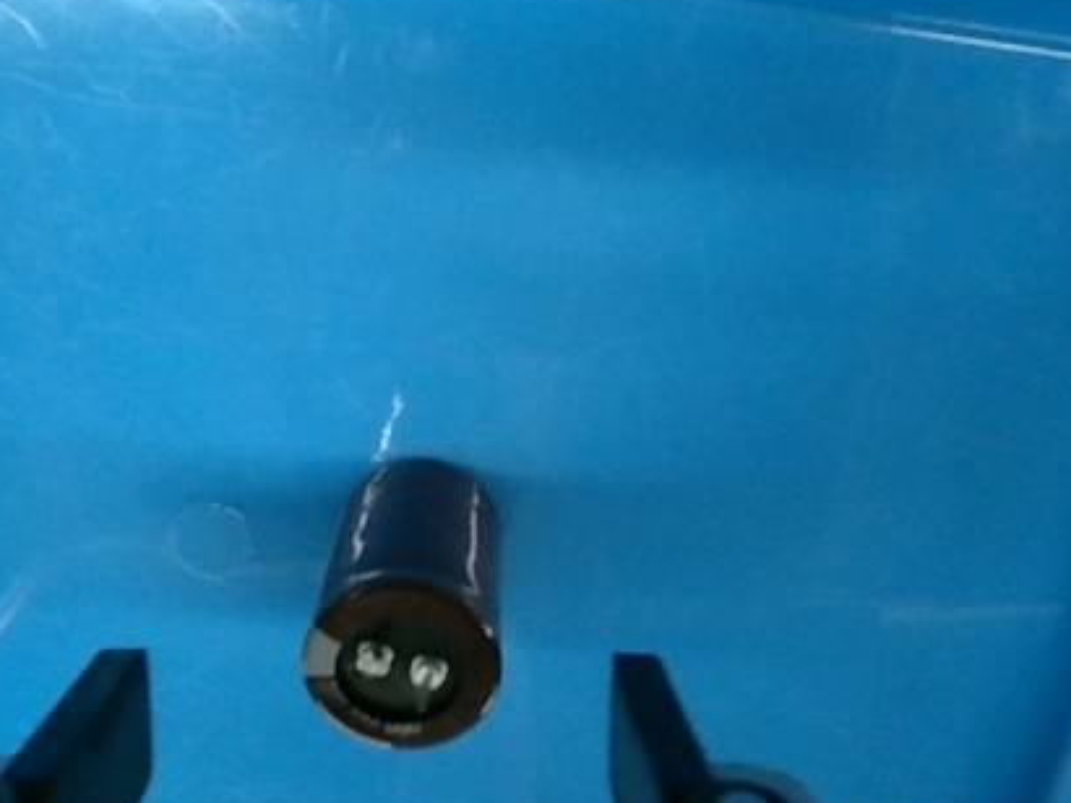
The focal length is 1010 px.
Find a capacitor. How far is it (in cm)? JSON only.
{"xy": [407, 606], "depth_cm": 15.0}
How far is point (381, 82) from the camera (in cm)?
16.4
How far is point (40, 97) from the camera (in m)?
0.168
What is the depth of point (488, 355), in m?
0.179
